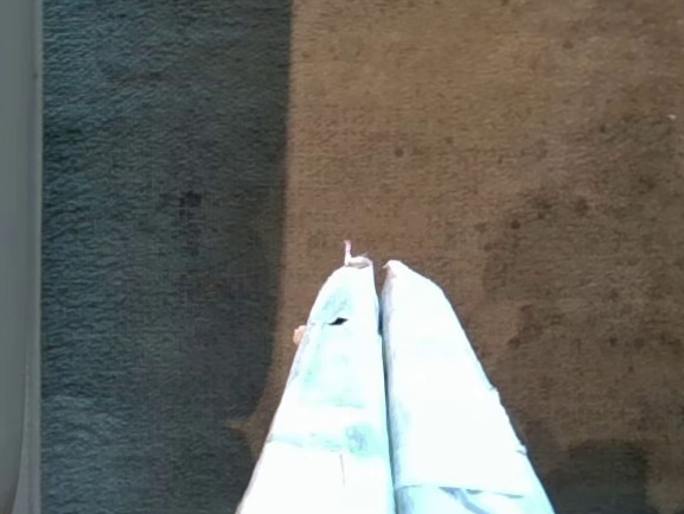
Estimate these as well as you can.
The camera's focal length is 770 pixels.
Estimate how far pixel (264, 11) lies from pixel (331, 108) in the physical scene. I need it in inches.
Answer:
Close to 3.3 in.
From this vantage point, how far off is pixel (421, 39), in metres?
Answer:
Somewhere near 0.572 m.
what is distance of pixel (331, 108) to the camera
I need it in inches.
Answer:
22.5 in or so.
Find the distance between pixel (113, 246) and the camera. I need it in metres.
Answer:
Roughly 0.573 m.
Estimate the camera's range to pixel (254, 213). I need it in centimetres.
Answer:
Estimated at 57.4 cm.
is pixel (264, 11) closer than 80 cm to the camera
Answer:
Yep.
